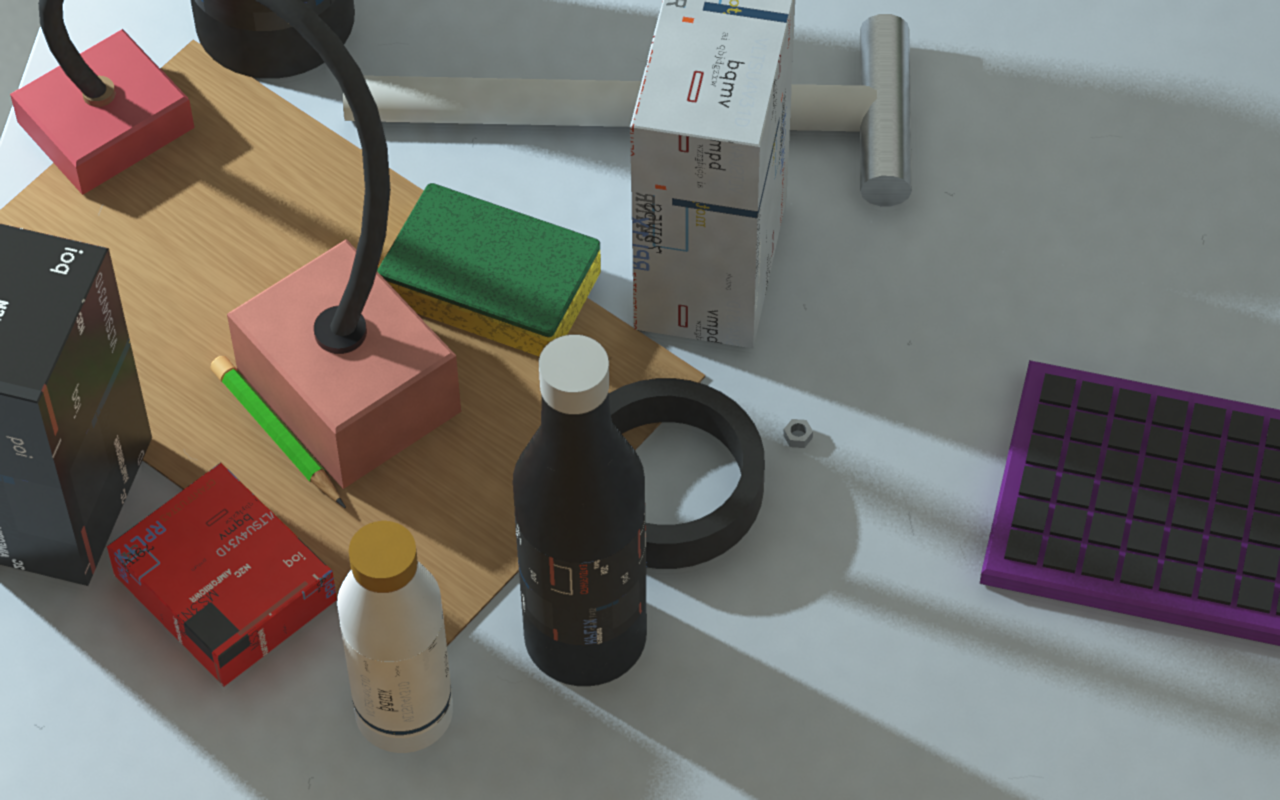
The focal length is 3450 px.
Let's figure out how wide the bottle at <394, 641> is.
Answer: 5 cm.
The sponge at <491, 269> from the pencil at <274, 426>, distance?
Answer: 14 cm.
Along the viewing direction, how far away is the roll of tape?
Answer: 172 cm.
